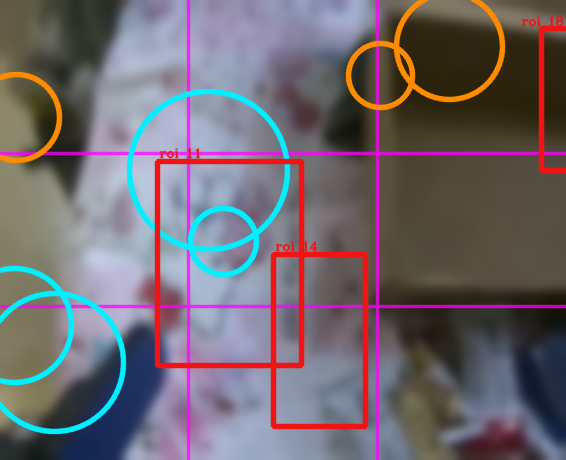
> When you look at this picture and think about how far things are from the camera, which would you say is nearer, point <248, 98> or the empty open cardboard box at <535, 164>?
The empty open cardboard box at <535, 164>
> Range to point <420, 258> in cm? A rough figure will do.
32 cm
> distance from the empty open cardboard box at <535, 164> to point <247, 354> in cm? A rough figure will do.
28 cm
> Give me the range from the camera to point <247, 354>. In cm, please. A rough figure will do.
30 cm
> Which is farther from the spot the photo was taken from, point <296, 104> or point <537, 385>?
Point <296, 104>
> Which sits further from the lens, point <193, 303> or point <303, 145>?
Point <303, 145>
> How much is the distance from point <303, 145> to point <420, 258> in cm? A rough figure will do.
14 cm
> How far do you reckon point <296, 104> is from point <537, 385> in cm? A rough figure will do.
31 cm
